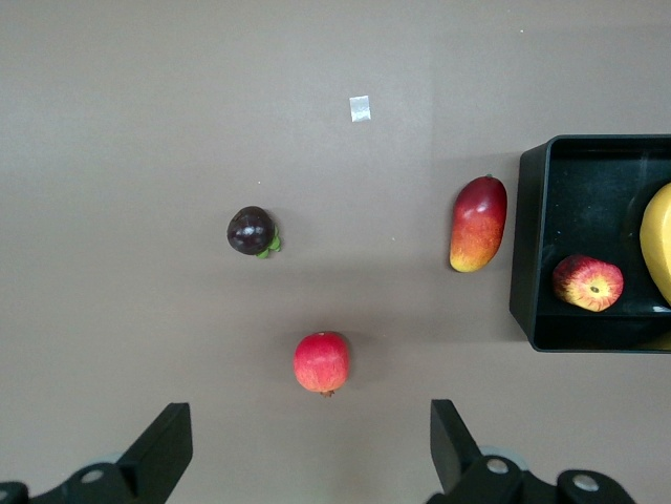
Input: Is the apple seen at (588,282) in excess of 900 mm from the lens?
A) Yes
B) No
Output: B
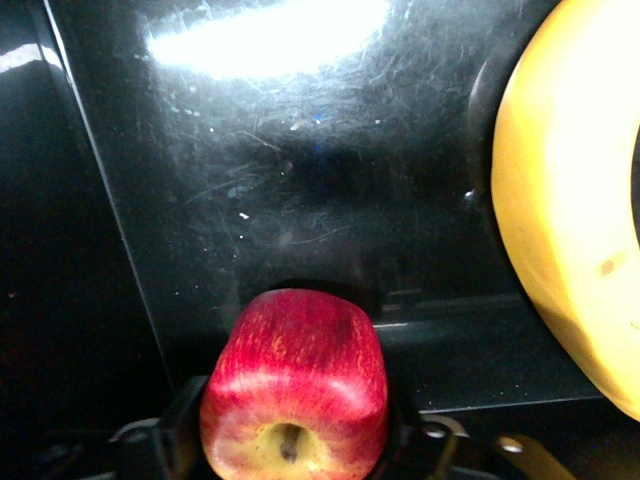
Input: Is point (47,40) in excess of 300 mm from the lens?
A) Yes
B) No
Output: B
